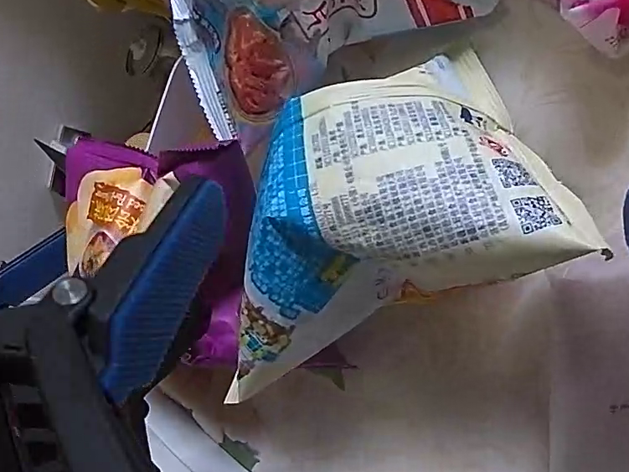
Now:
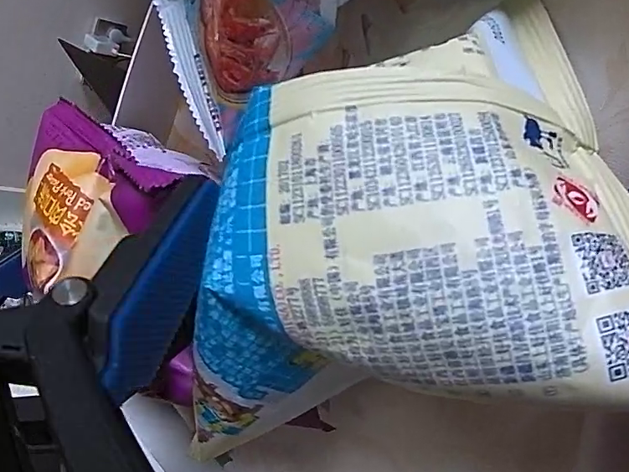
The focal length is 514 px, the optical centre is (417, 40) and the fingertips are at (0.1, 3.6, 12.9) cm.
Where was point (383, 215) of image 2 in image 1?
[379, 155]
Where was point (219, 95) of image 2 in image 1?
[241, 116]
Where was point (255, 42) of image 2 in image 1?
[272, 76]
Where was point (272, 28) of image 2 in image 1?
[284, 67]
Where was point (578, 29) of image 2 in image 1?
[497, 59]
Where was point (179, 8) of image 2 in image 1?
[203, 58]
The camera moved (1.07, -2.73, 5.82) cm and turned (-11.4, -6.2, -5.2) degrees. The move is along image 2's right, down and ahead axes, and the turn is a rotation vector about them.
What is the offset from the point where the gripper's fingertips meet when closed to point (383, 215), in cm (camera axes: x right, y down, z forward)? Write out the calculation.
In image 1: (379, 155)
Lens distortion: small
Corrected for the turn = (379, 155) rotated by (11.4, 6.2, 5.2) degrees = (430, 49)
Disparity in y = 49 - 215 = -166 px
Pixels from centre = 49 - 40 = 9 px
Depth = (focal length * move down - pixels from centre * move ahead) / disparity = (514 * (-2.73) - 9 * 5.82) / (-166) = (-1403.22 - 52.38) / (-166) = -1455.6 / (-166) = 8.8 cm
Right of the camera = (x - centre x) * depth / focal length = (383 - 417) * 8.8 / 514 = -0.6 cm
Down from the camera = (y - centre y) * depth / focal length = (215 - 40) * 8.8 / 514 = 3.0 cm
Offset = (right, down, depth) - fingertips = (-0.6, 3.0, 8.8) - (0.1, 3.6, 12.9) = (-0.7, -0.6, -4.1) cm
Would the fingertips close on that exact spot? maybe
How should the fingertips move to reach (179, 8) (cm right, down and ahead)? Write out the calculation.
In image 1: (203, 58)
Lens distortion: noticeable, but triangulation still works here
Corrected for the turn = (203, 58) rotated by (11.4, 6.2, 5.2) degrees = (267, -60)
Disparity in x = 267 - 179 = 88 px
Pixels from centre = 267 - 417 = -150 px
Depth = (focal length * move right - pixels from centre * move ahead) / disparity = (514 * 1.07 - (-150) * 5.82) / 88 = (549.98 - (-873)) / 88 = 1422.98 / 88 = 16.2 cm
Right of the camera ~ -8.2 cm
Down from the camera ~ -1.1 cm
Offset = (right, down, depth) - fingertips = (-8.2, -1.1, 16.2) - (0.1, 3.6, 12.9) = (-8.3, -4.7, 3.3) cm
Would the fingertips close on that exact spot? no
